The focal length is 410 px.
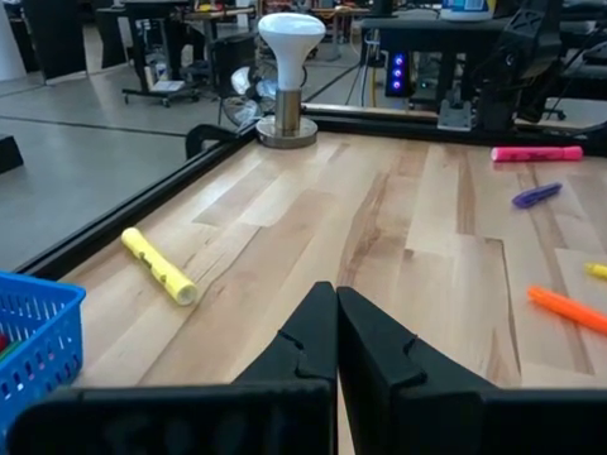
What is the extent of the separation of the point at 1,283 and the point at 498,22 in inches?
35.73

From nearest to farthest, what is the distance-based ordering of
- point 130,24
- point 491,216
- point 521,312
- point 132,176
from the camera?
point 521,312, point 491,216, point 132,176, point 130,24

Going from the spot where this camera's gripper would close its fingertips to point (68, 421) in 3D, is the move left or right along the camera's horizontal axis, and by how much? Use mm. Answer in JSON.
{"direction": "left", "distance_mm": 31}

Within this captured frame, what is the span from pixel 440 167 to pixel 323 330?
517 millimetres

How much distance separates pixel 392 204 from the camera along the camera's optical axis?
46.2cm

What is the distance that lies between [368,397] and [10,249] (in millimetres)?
2232

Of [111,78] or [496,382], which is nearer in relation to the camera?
[496,382]

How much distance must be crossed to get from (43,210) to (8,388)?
92.31 inches

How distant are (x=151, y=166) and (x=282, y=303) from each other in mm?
2619

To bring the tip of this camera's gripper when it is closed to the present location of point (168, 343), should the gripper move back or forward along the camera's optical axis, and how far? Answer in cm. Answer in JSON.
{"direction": "forward", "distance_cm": 17.4}

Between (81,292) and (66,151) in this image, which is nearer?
(81,292)

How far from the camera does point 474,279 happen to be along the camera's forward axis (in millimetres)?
341

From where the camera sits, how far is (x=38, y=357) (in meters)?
0.215

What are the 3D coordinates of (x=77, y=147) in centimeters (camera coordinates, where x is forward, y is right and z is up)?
(302.0, -167.6, 59.6)

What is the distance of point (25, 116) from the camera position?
369.1 centimetres

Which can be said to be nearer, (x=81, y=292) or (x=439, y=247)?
(x=81, y=292)

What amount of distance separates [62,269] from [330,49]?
5.549 m

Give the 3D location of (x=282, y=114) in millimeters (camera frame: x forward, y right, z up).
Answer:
(628, -32, 173)

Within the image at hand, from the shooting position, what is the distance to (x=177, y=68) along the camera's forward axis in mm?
4151

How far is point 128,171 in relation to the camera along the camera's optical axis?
8.580ft

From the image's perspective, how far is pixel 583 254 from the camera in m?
0.370

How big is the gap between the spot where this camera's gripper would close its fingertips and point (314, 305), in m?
0.020

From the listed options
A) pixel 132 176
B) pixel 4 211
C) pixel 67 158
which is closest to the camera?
pixel 4 211

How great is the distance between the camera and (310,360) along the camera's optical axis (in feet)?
0.215

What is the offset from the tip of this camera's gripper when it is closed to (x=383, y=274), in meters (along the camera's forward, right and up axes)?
(0.240, 0.059, -0.020)

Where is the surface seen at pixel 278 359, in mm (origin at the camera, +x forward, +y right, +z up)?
(66, -4, -21)

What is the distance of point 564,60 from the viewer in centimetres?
88.4
